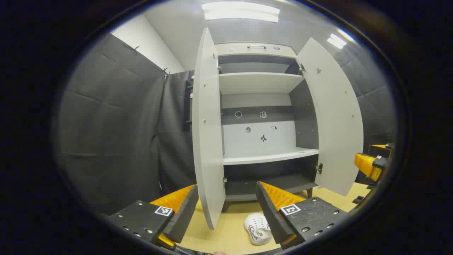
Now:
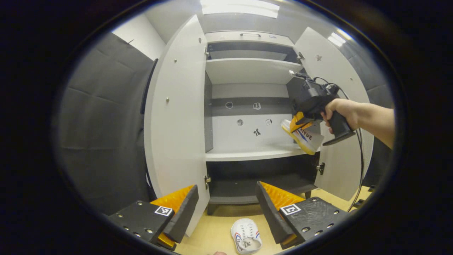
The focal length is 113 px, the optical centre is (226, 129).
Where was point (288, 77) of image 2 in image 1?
[291, 86]
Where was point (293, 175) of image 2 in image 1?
[296, 175]
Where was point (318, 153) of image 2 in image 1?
[317, 155]
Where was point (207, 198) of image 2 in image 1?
[224, 196]
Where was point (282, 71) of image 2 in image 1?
[286, 82]
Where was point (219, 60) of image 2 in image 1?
[230, 75]
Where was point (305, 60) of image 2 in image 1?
[306, 72]
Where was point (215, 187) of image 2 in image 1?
[228, 187]
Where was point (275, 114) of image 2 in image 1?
[280, 121]
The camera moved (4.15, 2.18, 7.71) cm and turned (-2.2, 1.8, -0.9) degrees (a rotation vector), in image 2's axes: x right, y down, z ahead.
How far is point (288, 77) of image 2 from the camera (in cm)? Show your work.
In image 1: (291, 86)
Lens distortion: too large to triangulate
Estimated depth: about 54.5 cm
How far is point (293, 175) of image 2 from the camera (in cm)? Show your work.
In image 1: (296, 175)
Lens distortion: too large to triangulate
Estimated depth: about 46.5 cm
